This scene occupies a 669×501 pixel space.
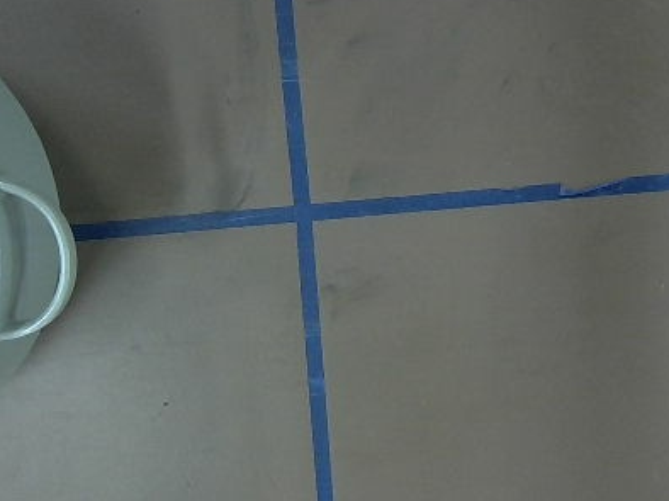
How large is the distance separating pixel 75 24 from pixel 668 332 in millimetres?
392

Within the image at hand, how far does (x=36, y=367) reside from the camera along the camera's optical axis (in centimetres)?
46.9

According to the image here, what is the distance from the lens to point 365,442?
48.4 cm

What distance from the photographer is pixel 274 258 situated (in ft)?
1.52

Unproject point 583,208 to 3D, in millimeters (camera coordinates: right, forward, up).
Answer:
(147, 464, 25)

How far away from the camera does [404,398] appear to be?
1.574 ft

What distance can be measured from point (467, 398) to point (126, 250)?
0.22 m

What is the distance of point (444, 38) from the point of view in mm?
445

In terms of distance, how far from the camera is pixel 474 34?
1.460ft

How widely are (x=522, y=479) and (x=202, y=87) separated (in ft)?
1.01

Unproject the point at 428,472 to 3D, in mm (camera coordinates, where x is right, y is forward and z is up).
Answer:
(58, 488, -138)

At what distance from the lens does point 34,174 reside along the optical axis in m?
0.39

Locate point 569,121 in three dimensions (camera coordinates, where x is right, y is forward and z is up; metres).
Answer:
(0.136, 0.455, 0.075)

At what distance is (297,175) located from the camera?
455 millimetres

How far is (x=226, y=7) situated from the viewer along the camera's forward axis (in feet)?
1.44

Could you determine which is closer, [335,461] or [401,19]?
[401,19]

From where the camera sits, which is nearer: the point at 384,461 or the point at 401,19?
the point at 401,19

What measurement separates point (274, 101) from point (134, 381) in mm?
187

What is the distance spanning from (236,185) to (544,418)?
9.26 inches

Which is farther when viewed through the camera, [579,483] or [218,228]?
[579,483]

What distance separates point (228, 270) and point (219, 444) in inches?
4.25
